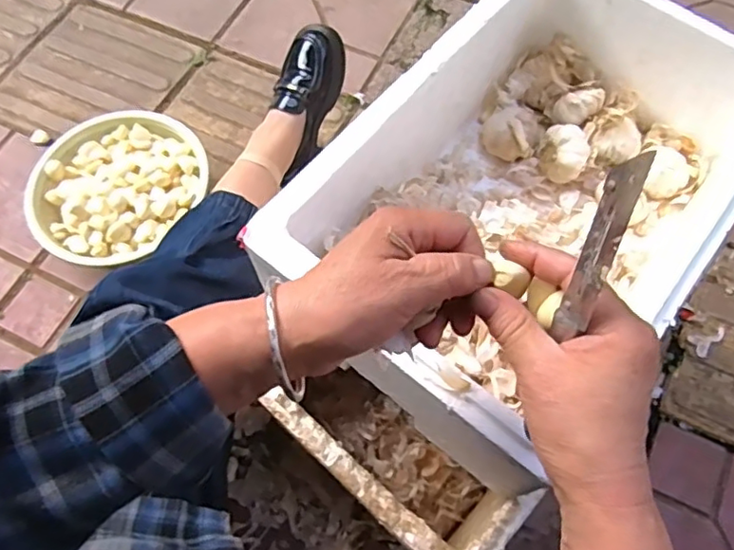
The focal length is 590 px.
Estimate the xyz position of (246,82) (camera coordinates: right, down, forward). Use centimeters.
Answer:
(-21.4, -34.5, 106.1)

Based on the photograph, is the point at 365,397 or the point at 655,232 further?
the point at 365,397

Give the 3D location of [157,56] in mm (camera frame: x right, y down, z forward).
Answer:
(-383, -400, 1094)

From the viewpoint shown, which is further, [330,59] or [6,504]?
[330,59]

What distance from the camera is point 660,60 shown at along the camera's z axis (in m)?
0.58

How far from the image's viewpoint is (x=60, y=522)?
0.888 feet

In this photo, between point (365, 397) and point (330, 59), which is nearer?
point (365, 397)

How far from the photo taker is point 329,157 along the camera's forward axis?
47.3 centimetres

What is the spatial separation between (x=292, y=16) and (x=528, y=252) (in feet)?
3.17

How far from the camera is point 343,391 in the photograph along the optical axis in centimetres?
72.7

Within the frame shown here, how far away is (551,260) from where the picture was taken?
0.29m

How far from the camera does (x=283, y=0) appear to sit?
113.4 centimetres

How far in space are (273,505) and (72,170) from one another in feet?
1.88

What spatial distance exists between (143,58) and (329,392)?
0.74 m

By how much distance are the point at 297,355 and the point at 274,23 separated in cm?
98.7

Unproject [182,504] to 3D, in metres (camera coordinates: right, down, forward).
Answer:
(-0.154, 0.192, 0.500)

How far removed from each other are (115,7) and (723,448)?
1267 millimetres

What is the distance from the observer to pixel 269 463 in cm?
78.4

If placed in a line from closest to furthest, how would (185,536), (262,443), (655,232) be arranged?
(185,536), (655,232), (262,443)

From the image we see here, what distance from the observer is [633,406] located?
260 mm

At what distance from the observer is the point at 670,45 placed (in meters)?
0.56

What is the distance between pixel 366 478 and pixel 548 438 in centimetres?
30.9

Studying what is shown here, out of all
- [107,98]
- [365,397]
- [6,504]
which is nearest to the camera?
[6,504]
